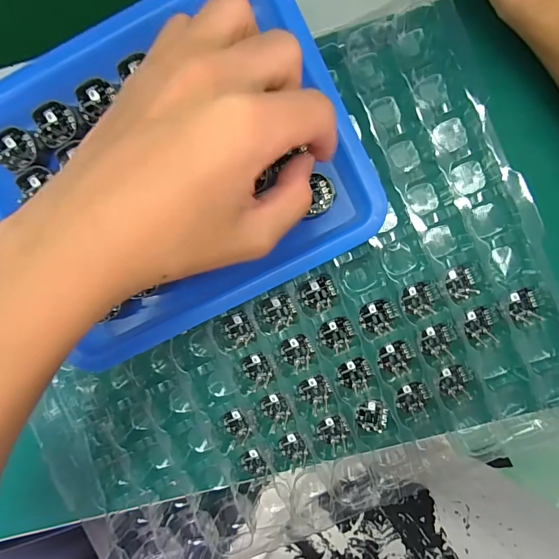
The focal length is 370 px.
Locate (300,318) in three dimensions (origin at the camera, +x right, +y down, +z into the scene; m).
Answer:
(0.017, 0.029, 0.268)

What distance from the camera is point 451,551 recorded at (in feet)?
0.687

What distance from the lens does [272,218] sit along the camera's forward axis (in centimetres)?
15.8

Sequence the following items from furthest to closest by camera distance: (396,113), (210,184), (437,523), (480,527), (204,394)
1. (204,394)
2. (396,113)
3. (437,523)
4. (480,527)
5. (210,184)

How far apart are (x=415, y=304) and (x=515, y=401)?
0.107 m

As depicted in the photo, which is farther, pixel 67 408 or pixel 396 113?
pixel 67 408

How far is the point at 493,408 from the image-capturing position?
26.1 cm

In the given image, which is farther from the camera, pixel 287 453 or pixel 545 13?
pixel 287 453

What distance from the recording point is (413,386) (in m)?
0.258

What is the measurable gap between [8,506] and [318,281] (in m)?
0.303

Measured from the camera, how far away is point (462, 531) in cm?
20.5

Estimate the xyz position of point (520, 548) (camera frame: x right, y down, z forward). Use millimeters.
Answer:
(125, 140, 175)

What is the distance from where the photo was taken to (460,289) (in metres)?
0.250

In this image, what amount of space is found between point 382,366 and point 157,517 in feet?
0.649

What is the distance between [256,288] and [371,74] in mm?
167

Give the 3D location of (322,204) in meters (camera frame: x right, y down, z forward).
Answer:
(0.027, -0.046, 0.230)

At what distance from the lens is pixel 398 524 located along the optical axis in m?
0.250

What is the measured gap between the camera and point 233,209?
0.471ft

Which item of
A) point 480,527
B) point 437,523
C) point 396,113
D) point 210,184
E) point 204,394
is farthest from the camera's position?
point 204,394

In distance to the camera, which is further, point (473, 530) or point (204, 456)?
point (204, 456)

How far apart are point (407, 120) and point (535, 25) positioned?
0.278ft

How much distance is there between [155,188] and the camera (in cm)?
13.3

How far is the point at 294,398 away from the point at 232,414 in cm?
4.8
